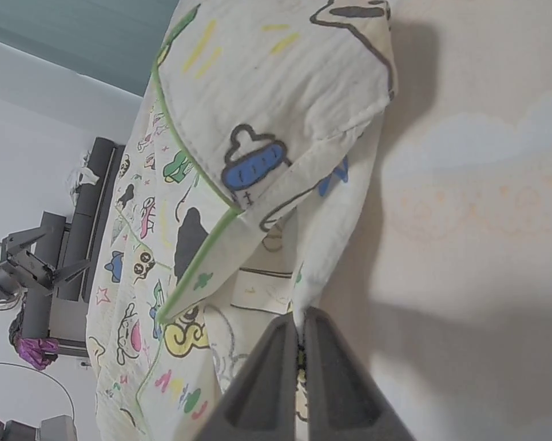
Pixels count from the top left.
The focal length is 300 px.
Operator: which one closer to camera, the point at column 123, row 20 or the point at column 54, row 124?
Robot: point at column 123, row 20
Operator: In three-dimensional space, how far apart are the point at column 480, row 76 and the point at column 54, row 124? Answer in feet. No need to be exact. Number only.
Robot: 8
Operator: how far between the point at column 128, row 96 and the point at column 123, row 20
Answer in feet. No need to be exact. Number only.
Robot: 3
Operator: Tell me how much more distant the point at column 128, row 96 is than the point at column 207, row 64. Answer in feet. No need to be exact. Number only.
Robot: 7
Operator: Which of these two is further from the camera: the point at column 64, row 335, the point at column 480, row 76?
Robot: point at column 64, row 335
